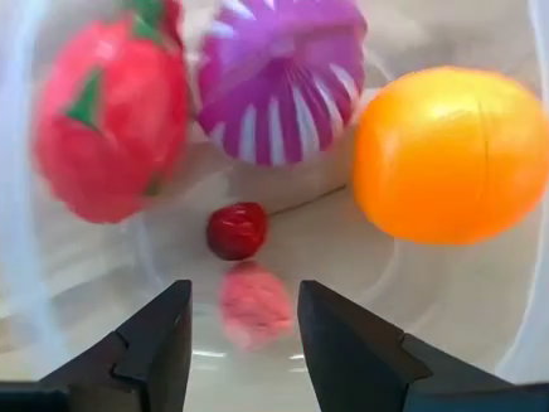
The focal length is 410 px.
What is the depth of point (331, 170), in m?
0.158
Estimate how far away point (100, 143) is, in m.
0.115
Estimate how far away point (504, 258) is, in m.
0.155
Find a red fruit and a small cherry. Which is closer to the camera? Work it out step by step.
Red fruit: at (112, 114), depth ≈ 11.3 cm
Small cherry: at (238, 229), depth ≈ 14.6 cm
Compare the depths: 11.3 < 14.6
Answer: red fruit
